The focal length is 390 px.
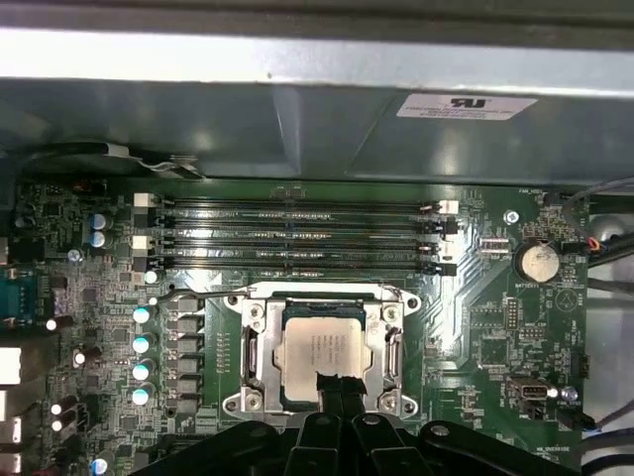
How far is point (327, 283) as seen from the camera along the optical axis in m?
0.208

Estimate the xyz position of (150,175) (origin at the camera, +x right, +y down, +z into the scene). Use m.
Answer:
(-0.086, -0.036, 0.204)

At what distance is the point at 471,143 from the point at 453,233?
6.9cm

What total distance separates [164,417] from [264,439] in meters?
0.132

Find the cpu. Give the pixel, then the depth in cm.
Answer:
[322, 346], 20.1 cm

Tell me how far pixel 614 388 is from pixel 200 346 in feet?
0.789

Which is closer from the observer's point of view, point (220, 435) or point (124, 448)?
point (220, 435)

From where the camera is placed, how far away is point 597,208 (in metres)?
0.228

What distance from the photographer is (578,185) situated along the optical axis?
0.205 metres

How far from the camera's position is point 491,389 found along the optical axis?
21.3 cm

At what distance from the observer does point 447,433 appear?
0.348 feet

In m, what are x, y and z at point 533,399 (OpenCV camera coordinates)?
(0.114, 0.081, 0.202)

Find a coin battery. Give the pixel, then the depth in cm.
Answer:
[539, 263], 20.6 cm

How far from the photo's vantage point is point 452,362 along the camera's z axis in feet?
0.695

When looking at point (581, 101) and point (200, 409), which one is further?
point (200, 409)

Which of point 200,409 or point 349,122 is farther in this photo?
point 200,409

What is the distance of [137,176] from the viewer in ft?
0.676

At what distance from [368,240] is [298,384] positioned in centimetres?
8.3

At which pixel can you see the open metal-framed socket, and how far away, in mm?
(256, 348), 204 mm

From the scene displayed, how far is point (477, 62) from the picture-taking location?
58 mm
